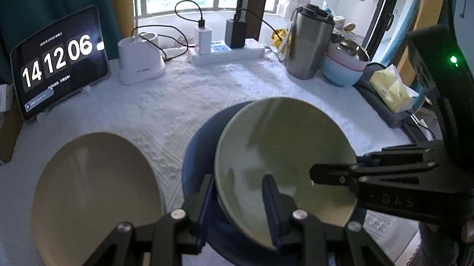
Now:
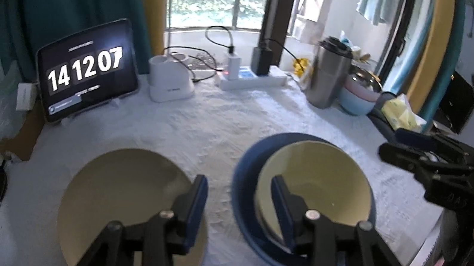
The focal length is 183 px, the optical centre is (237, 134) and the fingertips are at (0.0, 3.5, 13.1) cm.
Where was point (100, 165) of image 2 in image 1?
[66, 154]
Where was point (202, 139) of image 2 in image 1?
[169, 117]
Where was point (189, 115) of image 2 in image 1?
[158, 94]
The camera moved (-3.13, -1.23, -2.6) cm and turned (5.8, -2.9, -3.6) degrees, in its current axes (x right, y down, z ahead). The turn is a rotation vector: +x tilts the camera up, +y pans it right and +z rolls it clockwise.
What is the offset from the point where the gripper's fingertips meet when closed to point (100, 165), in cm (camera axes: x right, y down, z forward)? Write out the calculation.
Same point in image 1: (66, 154)
Lens distortion: too large to triangulate
Depth by eye ≈ 19.1 cm
Right of the camera ≈ -18.2 cm
Down from the camera ≈ 4.1 cm
From the fingertips = (right, down, depth) − fingertips = (-18.2, 4.1, 19.1) − (0.0, 3.5, 13.1) = (-18.2, 0.6, 6.0) cm
If I closed now, would that point be between the fingertips? no
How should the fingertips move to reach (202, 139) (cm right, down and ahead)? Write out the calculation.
Same point in image 1: (169, 117)
Lens distortion: too large to triangulate
Depth by eye ≈ 30.1 cm
Right of the camera = (x − centre x) × depth / focal length = (202 − 237) × 30.1 / 183 = -5.8 cm
Down from the camera = (y − centre y) × depth / focal length = (139 − 134) × 30.1 / 183 = 0.8 cm
From the fingertips = (right, down, depth) − fingertips = (-5.8, 0.8, 30.1) − (0.0, 3.5, 13.1) = (-5.8, -2.7, 17.0) cm
If I closed now, would that point be between the fingertips? no
